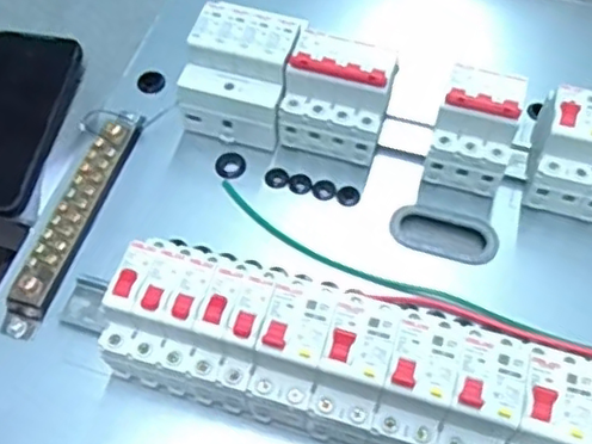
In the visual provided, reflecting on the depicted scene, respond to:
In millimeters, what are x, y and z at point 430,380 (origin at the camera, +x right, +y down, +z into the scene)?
(71, 83, 386)

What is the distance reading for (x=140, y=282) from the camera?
0.414 meters

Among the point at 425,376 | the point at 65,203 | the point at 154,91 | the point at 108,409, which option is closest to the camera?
the point at 425,376

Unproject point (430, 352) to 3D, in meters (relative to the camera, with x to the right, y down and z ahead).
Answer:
(0.073, 0.071, 0.396)

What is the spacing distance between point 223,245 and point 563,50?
0.361 metres

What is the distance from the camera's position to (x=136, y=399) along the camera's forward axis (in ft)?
1.492

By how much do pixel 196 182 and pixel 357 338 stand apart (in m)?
0.205

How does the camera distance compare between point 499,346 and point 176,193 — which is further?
point 176,193

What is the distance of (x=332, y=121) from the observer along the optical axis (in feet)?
1.712

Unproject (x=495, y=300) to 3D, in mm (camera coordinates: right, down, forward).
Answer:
(144, 57, 531)

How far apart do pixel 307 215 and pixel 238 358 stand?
15.5cm

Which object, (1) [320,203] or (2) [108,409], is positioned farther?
(1) [320,203]

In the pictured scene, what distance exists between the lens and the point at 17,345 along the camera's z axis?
18.26 inches

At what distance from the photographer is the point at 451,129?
0.509 metres

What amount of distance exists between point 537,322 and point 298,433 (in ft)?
0.658

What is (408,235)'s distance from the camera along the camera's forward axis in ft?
1.735

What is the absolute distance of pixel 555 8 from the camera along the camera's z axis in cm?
66.8

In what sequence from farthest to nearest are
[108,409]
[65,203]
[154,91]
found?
1. [154,91]
2. [65,203]
3. [108,409]

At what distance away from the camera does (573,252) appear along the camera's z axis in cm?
53.1

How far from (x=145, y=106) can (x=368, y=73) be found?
0.190 metres

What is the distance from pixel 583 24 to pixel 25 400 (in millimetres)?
555

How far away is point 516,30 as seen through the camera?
658 mm

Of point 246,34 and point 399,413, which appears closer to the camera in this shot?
point 399,413
